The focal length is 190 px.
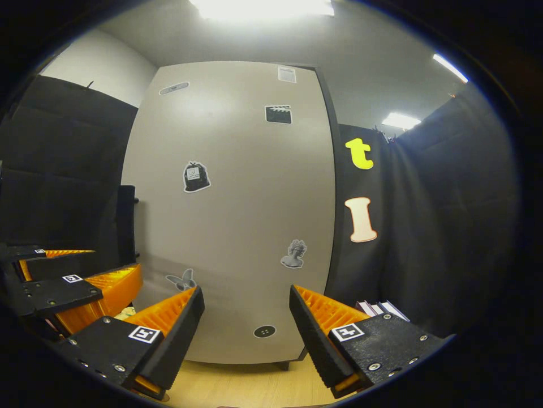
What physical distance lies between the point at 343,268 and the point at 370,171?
602mm

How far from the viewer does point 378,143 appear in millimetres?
964

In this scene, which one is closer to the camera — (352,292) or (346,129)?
(352,292)

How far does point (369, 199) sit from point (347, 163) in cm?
25.2

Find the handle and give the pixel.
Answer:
(126, 224)

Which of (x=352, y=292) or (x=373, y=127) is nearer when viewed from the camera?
(x=352, y=292)

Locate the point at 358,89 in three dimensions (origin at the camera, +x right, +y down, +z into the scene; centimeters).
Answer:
(104.1, -142.9, 147.3)

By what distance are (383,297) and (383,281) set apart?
0.092m

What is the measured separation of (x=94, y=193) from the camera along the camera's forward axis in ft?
1.290

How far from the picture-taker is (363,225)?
0.807 m

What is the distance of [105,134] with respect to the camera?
1.355ft

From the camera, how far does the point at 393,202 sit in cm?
78.9

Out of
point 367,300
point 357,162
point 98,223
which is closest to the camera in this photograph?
point 98,223

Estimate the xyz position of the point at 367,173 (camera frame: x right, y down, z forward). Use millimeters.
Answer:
(540, -194, 903)

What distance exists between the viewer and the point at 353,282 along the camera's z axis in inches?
28.83

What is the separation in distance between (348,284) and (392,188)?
23.37 inches

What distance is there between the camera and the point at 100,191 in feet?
1.369

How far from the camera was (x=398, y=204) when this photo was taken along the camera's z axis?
764 millimetres
